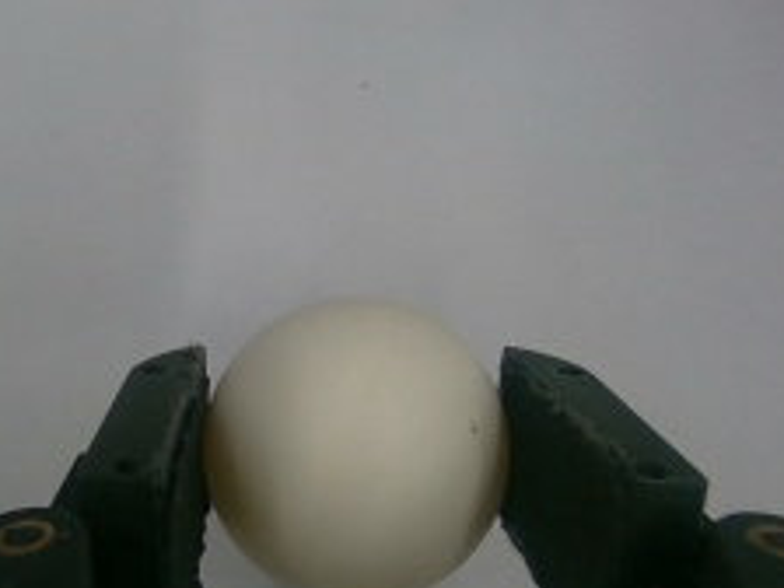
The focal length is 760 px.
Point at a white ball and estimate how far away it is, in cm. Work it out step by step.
Location: (355, 439)
Edge pixels: (208, 453), (505, 453)
Span in pixels = 505 - 208 = 297 px
Actual span ≈ 3.3 cm
Distance = focal length * actual span / span in pixels = 760 * 3.3 / 297 = 8.4 cm
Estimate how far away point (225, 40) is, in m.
0.167
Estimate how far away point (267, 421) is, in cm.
8.1
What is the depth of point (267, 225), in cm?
15.6
